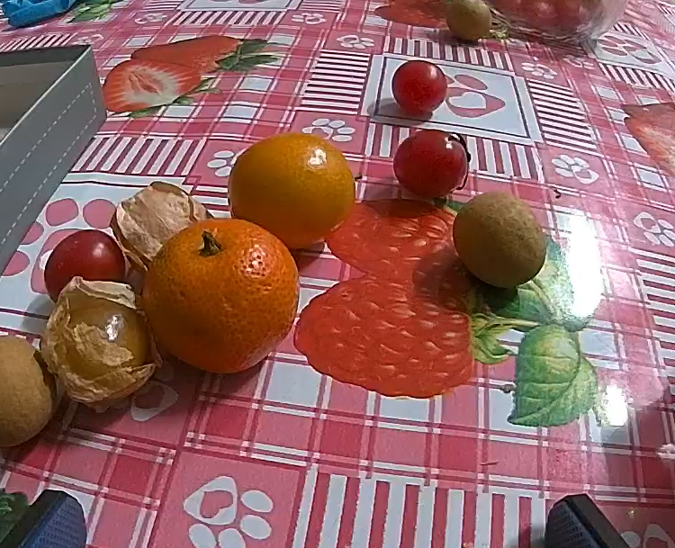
<question>Estimate how far the spot at 320,501 lies from the counter at 490,444 in the physical scene.</question>
<answer>Around 4.2 centimetres.</answer>
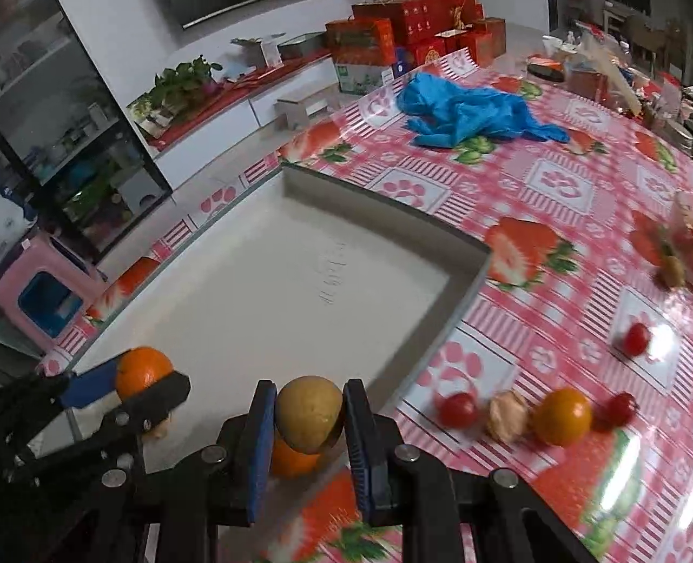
<question>Estimate how far the small orange fruit at 562,417 lies from the brownish kiwi at 311,414 in the physical scene.</question>
<answer>Around 13.6 centimetres.</answer>
